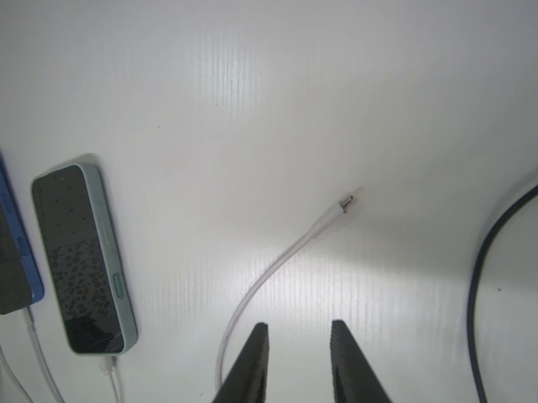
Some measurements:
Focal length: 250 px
(1) what's the forward distance to the phone at x=68, y=191 from the fingertips along the gripper's pointing direction
Reply in plain English.
Solution: 11.7 cm along the approach axis.
(2) how far is the phone at x=68, y=191 off the gripper centerline, left or right? Reply in plain English.
Solution: Roughly 18.8 cm to the left for the phone at x=68, y=191.
